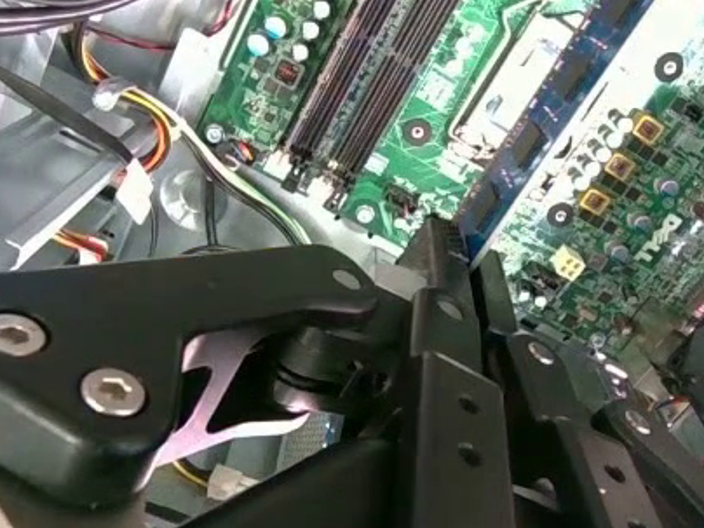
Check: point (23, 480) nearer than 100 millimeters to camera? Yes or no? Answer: Yes
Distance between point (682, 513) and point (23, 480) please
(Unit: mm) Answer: 90 millimeters
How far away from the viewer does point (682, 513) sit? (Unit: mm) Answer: 99 millimeters
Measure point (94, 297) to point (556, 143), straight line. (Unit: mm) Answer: 108 millimeters
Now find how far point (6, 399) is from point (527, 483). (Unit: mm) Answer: 69 millimeters
